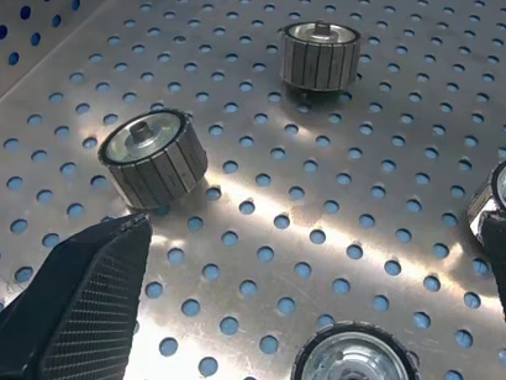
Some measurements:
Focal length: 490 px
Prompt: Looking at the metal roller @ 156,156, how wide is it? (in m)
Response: The span of the metal roller @ 156,156 from edge to edge is 0.041 m.

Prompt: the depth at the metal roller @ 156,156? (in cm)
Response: In this image, the depth of the metal roller @ 156,156 is roughly 20.9 cm.

